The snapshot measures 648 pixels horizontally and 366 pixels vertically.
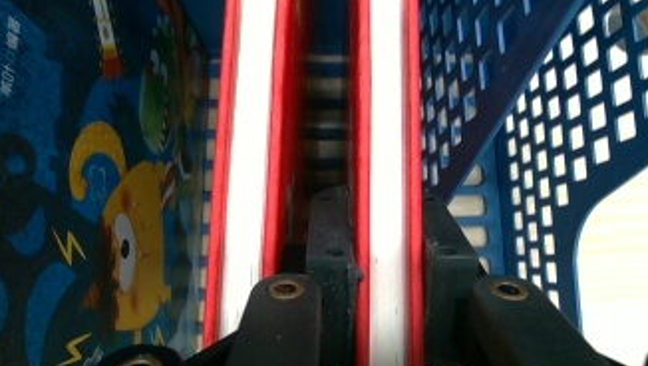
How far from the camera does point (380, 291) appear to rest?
7.8 cm

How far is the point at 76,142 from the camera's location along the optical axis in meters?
0.15

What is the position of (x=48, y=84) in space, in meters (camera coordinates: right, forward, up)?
(-0.087, 0.140, 0.031)

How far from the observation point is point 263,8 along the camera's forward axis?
0.09 m

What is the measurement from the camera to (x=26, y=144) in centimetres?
13.0

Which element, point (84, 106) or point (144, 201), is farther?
point (144, 201)

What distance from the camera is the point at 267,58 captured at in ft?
0.30

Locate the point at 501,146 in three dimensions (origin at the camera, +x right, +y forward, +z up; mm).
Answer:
(133, 319, 27)

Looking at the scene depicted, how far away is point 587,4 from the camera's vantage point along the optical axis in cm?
22.7

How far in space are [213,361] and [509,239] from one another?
0.29 meters

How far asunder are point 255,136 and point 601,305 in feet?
1.13

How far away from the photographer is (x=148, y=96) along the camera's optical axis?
0.22 metres

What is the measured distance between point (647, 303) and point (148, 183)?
0.37 m

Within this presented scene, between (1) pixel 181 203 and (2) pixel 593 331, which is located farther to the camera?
(2) pixel 593 331

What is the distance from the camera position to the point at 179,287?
26.8 cm

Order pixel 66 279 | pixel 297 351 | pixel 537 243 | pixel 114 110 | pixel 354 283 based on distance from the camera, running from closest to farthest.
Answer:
1. pixel 297 351
2. pixel 354 283
3. pixel 66 279
4. pixel 114 110
5. pixel 537 243
